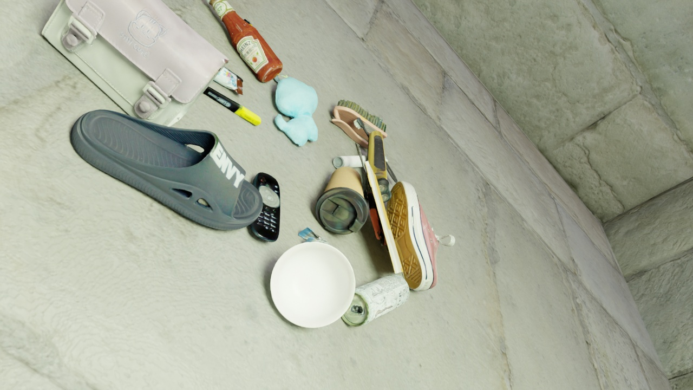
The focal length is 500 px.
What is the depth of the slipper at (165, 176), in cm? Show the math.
Edge pixels: (84, 113), (261, 211)
Physical size across the line of sight ≈ 26.6 cm
Size in the image = √((261 - 84)² + (211 - 113)²) = 202 px
Distance from the camera = focal length · physical size / size in the image = 500 · 26.6 / 202 = 65.8 cm
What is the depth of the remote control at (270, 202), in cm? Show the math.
Edge pixels: (268, 173), (264, 241)
Physical size across the line of sight ≈ 10.5 cm
Size in the image = √((268 - 264)² + (241 - 173)²) = 68 px
Distance from the camera = focal length · physical size / size in the image = 500 · 10.5 / 68 = 77.2 cm
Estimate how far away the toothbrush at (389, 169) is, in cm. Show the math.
Edge pixels: (355, 119), (397, 180)
Physical size across the line of sight ≈ 17.0 cm
Size in the image = √((397 - 355)² + (180 - 119)²) = 74 px
Distance from the camera = focal length · physical size / size in the image = 500 · 17.0 / 74 = 114.9 cm
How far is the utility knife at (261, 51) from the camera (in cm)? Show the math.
Edge pixels: (242, 18), (280, 71)
Physical size across the line of sight ≈ 14.1 cm
Size in the image = √((280 - 242)² + (71 - 18)²) = 65 px
Distance from the camera = focal length · physical size / size in the image = 500 · 14.1 / 65 = 108.5 cm
